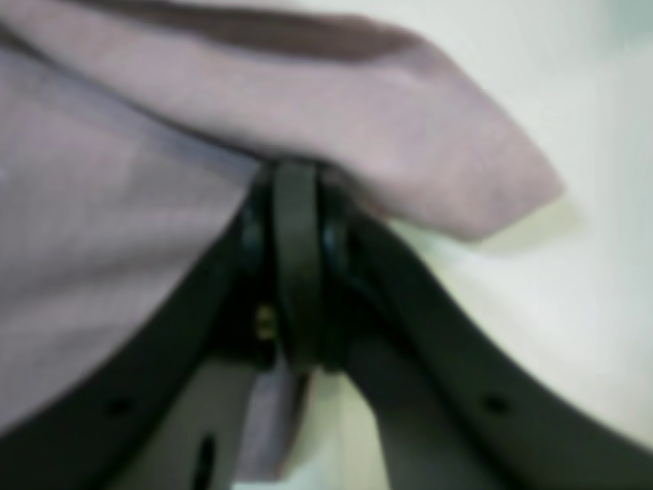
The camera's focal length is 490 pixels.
pixel <241, 275> depth (from camera): 8.6 centimetres
pixel <74, 319> or pixel <429, 389> in front: pixel <429, 389>
camera distance difference pixel <541, 374> vs pixel <148, 483>: 6.0 centimetres
pixel <169, 424> camera distance: 5.9 centimetres
Euclidean pixel <169, 424>–pixel <148, 483>: 0.7 centimetres
depth reading for pixel <585, 94>: 11.6 centimetres
direct distance pixel <241, 275>–pixel <74, 319>: 6.0 centimetres
distance pixel <585, 94> to pixel <429, 389>: 8.9 centimetres
